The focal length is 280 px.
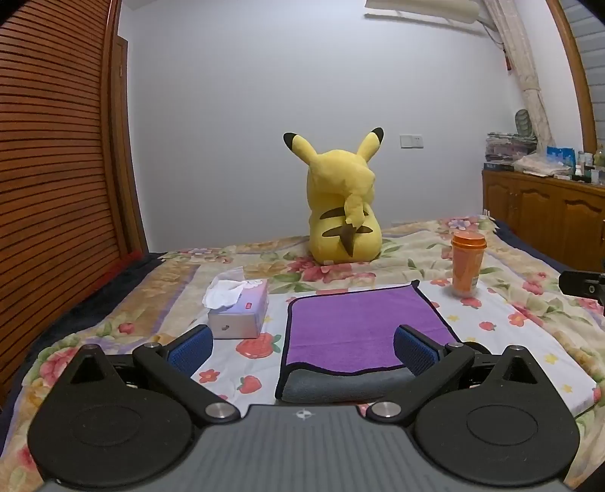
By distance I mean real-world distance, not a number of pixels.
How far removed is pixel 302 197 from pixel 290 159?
0.867 feet

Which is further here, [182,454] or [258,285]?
[258,285]

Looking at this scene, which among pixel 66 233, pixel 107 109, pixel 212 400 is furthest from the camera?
pixel 107 109

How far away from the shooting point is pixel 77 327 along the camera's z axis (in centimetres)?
46.9

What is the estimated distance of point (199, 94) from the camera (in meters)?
1.555

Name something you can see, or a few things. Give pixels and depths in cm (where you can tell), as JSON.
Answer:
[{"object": "yellow Pikachu plush", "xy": [340, 204], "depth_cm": 84.0}, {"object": "purple towel", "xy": [355, 321], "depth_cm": 51.6}, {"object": "tissue box", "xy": [238, 307], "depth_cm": 49.3}, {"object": "slatted wooden wardrobe", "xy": [56, 170]}, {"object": "wooden cabinet", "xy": [548, 212]}, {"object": "orange lidded cup", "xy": [468, 261], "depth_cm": 52.0}]

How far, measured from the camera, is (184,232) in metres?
1.873

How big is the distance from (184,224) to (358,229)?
4.747 ft

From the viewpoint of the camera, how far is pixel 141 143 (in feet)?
5.381

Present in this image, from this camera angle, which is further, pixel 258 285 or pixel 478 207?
pixel 478 207

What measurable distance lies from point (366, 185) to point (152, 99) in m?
1.737

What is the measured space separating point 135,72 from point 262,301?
2.095 meters

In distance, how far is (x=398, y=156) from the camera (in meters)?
1.738

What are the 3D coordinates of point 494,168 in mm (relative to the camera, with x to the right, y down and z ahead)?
(1345, -662, 1592)

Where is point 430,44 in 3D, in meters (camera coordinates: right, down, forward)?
(0.913, -1.588, 1.444)

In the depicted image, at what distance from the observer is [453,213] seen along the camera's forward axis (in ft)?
6.120

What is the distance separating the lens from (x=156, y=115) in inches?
62.31

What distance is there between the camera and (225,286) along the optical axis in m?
0.552
